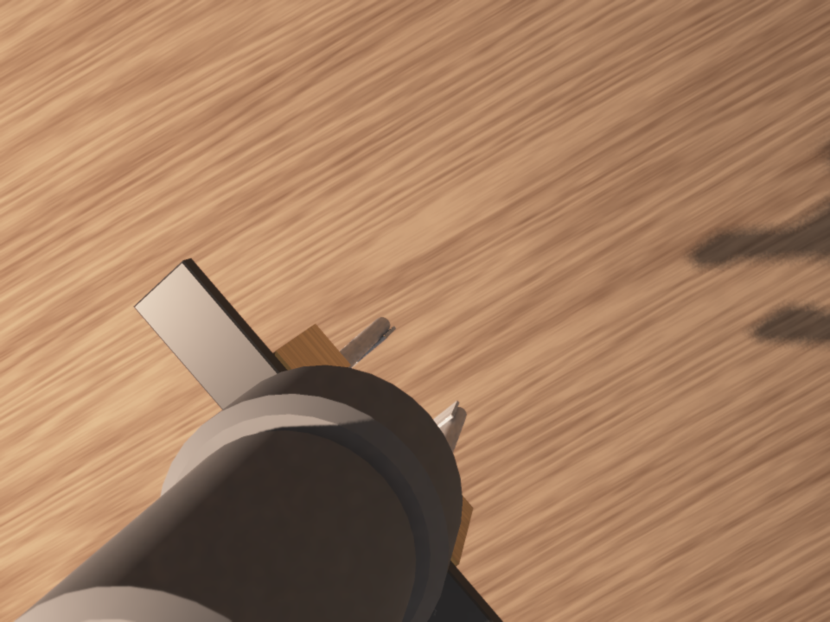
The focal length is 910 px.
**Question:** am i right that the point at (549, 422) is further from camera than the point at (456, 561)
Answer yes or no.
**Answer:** Yes

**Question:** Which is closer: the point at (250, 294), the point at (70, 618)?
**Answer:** The point at (70, 618)

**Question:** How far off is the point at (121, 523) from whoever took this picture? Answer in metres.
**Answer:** Roughly 0.572 meters

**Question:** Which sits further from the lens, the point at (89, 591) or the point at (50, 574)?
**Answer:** The point at (50, 574)

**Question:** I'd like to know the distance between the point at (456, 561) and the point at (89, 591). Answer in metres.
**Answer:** Roughly 0.127 meters

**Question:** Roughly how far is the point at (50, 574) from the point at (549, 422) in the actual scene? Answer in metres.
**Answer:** Roughly 0.330 meters

